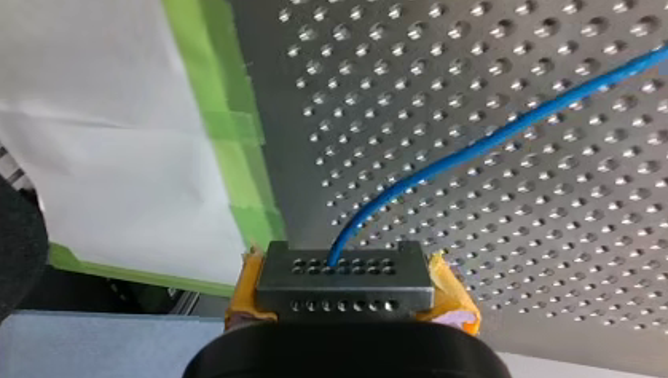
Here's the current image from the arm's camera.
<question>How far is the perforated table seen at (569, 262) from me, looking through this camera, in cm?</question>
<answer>~33 cm</answer>
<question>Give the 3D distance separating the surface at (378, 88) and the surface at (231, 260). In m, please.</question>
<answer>~0.25 m</answer>
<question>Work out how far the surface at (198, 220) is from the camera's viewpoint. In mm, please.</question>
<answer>~422 mm</answer>
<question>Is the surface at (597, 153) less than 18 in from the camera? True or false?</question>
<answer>true</answer>
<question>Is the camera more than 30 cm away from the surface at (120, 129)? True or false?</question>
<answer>true</answer>
